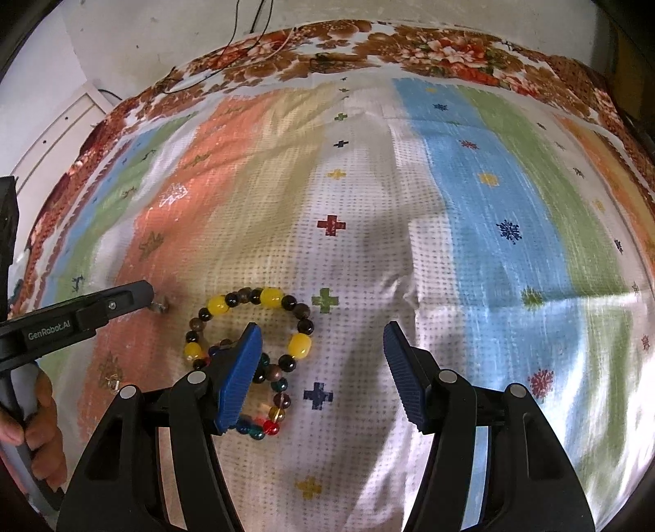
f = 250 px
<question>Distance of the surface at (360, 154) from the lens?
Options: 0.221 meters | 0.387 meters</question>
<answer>0.221 meters</answer>
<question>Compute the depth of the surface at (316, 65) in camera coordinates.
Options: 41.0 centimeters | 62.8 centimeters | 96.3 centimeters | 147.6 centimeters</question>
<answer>41.0 centimeters</answer>
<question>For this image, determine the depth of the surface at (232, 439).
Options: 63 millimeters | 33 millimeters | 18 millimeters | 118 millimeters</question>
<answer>118 millimeters</answer>
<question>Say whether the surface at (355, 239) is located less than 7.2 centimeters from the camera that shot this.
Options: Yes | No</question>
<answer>No</answer>
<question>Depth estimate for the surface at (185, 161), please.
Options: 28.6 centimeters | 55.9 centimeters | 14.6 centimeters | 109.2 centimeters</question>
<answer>28.6 centimeters</answer>
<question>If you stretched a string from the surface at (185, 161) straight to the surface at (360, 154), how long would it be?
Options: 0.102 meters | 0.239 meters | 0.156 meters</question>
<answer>0.239 meters</answer>
